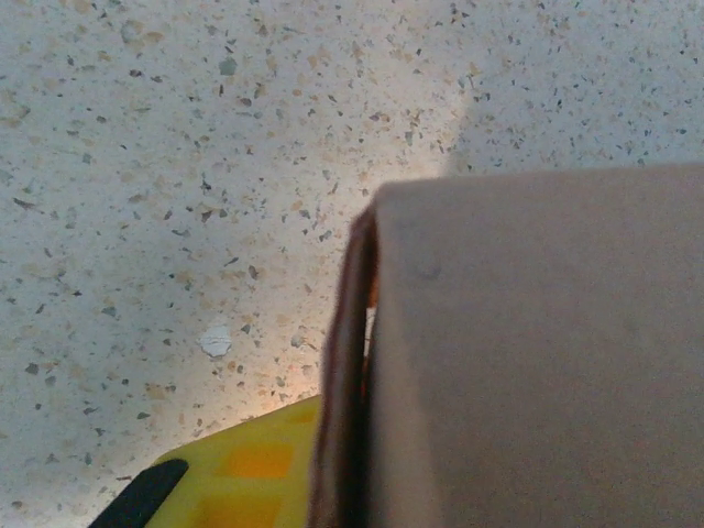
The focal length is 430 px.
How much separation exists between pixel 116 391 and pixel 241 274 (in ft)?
0.13

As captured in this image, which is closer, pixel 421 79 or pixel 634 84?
pixel 421 79

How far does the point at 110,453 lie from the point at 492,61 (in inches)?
6.22

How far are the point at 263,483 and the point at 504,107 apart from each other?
0.436ft

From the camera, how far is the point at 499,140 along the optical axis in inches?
5.55

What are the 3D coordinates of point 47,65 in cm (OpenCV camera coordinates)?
(-7.0, -4.6, 9.8)

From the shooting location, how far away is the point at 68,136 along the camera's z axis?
9.9cm

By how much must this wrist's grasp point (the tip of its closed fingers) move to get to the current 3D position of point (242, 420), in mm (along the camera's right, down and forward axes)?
(-30, 7, 19)

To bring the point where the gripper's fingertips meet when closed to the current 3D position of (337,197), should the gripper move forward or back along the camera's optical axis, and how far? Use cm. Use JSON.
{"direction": "forward", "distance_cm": 2.8}

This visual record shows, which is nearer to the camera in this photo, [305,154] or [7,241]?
[7,241]

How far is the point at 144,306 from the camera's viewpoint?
104 mm

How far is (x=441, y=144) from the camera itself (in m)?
0.13

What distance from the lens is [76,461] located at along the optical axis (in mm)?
99

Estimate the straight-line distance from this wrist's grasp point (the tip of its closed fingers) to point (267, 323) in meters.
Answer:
0.04

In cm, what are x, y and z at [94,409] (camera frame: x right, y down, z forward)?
(-6.1, 3.5, 10.0)

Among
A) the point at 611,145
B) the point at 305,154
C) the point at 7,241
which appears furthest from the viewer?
the point at 611,145

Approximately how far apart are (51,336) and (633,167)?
0.19 meters

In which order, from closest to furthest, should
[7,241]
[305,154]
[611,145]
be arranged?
[7,241] → [305,154] → [611,145]

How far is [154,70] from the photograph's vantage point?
106 millimetres

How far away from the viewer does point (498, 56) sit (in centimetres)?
14.1

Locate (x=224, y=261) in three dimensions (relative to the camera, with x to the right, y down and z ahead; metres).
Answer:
(-0.033, -0.001, 0.111)

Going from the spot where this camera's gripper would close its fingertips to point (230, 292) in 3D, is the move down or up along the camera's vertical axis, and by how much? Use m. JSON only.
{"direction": "up", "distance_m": 0.027}

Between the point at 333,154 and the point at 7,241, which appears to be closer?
the point at 7,241

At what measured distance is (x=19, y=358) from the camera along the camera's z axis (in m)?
0.10

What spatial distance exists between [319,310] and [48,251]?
67mm

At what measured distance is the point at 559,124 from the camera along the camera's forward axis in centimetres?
15.0

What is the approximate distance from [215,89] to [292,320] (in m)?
0.06
